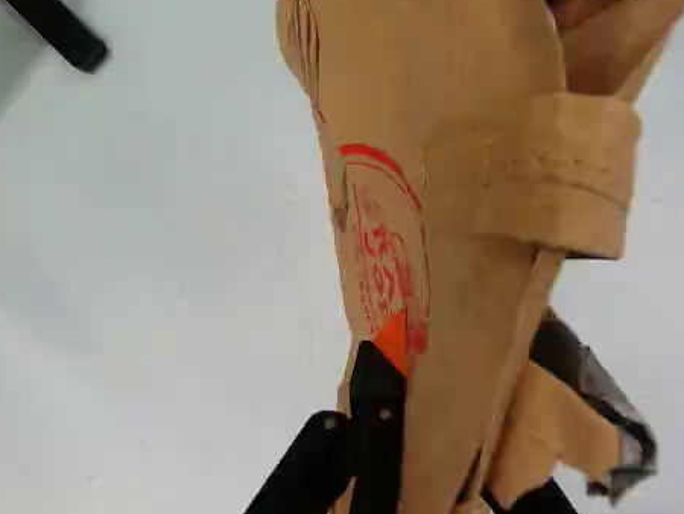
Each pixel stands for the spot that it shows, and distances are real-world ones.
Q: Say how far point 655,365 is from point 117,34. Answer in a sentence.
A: I get 46.4 inches.
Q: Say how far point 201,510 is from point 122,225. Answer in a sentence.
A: I get 22.5 inches.
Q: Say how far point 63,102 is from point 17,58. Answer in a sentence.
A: I get 5.1 inches.
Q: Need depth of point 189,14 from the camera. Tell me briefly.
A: Maybe 28.9 inches.
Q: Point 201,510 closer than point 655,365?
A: No
